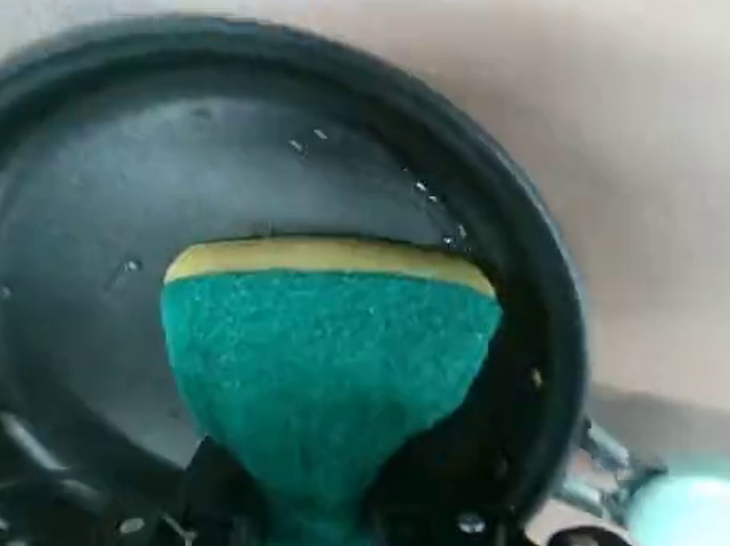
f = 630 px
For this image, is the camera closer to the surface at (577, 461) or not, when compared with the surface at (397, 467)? No.
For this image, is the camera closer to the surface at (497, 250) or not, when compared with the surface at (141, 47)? No.
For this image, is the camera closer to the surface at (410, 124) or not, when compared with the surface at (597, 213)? Yes.
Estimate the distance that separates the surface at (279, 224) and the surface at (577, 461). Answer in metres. 0.092 m.
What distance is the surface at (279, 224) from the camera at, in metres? 0.151 m.
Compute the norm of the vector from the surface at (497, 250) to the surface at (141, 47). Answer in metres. 0.087 m.
